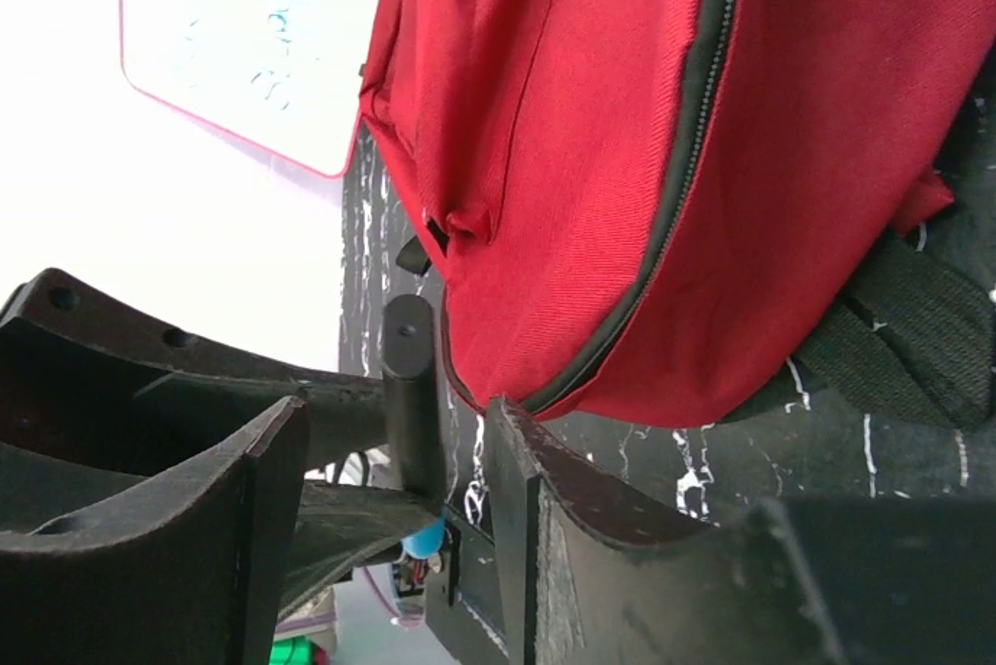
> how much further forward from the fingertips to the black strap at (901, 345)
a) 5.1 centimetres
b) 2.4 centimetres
a)
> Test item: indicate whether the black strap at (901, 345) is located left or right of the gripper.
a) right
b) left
a)
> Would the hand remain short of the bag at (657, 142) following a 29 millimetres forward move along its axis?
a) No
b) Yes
b)
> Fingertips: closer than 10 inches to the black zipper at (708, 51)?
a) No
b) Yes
b)
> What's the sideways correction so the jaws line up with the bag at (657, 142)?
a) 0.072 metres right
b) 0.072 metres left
a)
